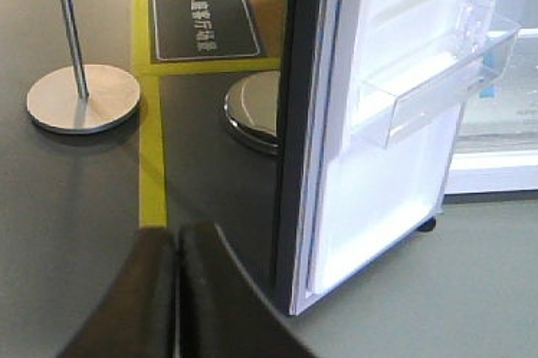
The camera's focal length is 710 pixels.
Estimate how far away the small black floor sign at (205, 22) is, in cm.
204.4
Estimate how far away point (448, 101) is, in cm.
102.4
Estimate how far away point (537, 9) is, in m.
1.47
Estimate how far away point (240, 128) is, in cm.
157.6
